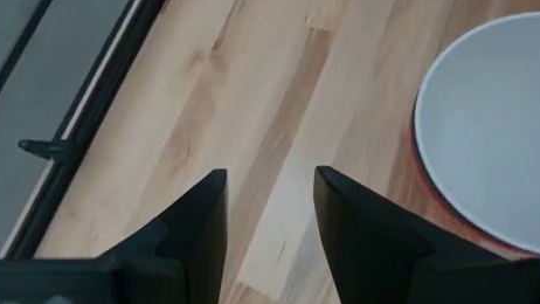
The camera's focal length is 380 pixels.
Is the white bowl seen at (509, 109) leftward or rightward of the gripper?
right
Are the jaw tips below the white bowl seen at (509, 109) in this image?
yes
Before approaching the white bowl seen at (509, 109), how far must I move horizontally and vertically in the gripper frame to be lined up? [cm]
20.3cm to the right, 3.7cm down
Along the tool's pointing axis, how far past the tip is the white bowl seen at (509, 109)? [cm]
18.1cm
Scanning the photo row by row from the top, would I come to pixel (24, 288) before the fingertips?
no
